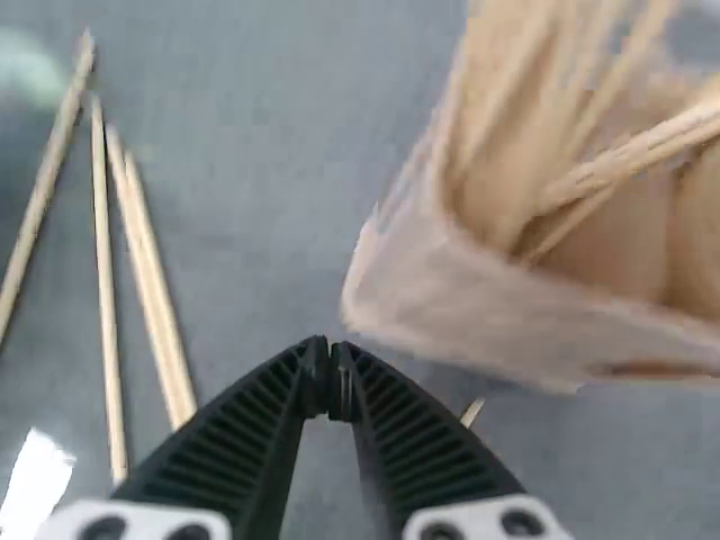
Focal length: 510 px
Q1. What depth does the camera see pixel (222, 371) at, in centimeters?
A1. 25.1 cm

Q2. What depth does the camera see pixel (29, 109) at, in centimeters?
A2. 27.6 cm

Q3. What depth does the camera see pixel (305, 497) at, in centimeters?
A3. 24.4 cm

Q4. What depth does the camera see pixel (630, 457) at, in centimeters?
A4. 27.1 cm

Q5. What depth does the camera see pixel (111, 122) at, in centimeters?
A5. 27.7 cm

